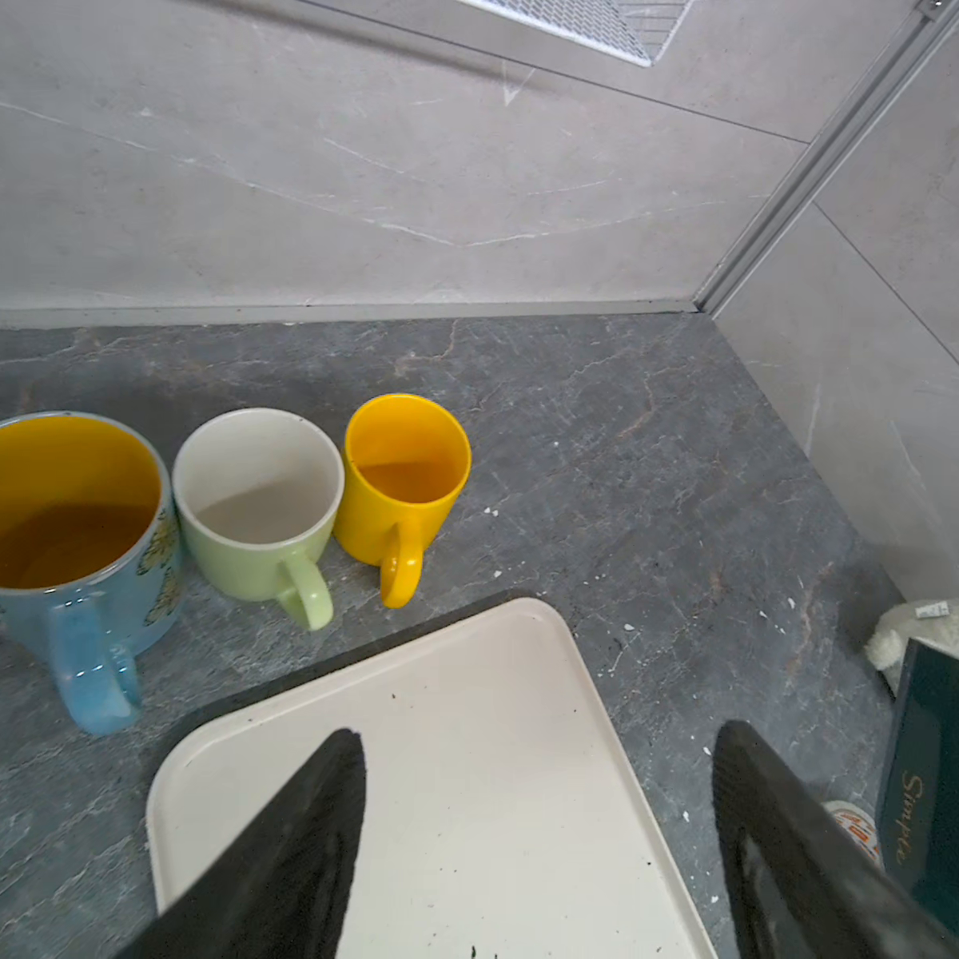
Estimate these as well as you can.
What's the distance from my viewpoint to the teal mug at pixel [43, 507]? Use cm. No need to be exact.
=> ~28 cm.
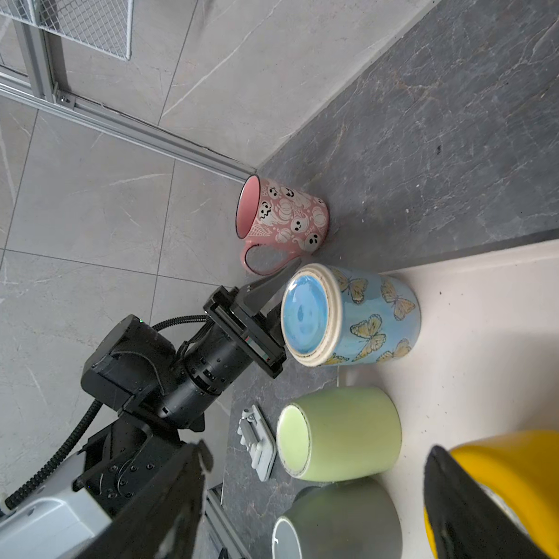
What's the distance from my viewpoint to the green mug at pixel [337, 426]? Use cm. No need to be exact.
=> ~28 cm.
